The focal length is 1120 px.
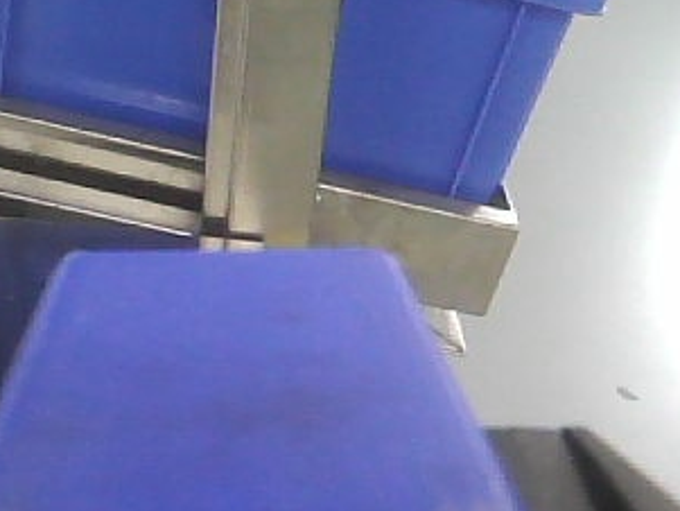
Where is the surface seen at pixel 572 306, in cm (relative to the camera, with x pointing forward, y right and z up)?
(193.6, 38.7, -8.4)

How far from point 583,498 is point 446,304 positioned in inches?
23.61

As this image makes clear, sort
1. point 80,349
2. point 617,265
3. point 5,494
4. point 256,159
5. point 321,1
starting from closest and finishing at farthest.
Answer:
point 5,494 → point 80,349 → point 321,1 → point 256,159 → point 617,265

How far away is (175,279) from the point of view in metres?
0.109

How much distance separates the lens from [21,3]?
624 mm

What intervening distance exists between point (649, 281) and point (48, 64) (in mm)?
1561

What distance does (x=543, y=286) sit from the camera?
6.472 ft

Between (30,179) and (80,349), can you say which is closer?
(80,349)

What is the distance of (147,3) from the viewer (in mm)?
628

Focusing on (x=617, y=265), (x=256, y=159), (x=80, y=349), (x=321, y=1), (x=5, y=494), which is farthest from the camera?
(x=617, y=265)

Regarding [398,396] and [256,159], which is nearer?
[398,396]

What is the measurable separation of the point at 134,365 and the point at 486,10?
569 mm

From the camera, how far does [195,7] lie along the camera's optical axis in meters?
0.631

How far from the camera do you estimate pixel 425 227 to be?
676 mm

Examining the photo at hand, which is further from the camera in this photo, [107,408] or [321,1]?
[321,1]

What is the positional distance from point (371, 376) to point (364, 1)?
0.558m

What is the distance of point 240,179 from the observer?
60.6 centimetres

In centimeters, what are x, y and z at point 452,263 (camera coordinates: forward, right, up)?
(68.9, 6.8, -0.4)

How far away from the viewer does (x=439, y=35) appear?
2.106 feet

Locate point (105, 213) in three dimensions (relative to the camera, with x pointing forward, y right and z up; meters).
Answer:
(0.633, -0.134, 0.024)

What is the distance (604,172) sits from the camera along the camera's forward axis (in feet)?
7.754

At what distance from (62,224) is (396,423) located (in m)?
0.548

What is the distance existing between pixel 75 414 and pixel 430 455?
27 millimetres
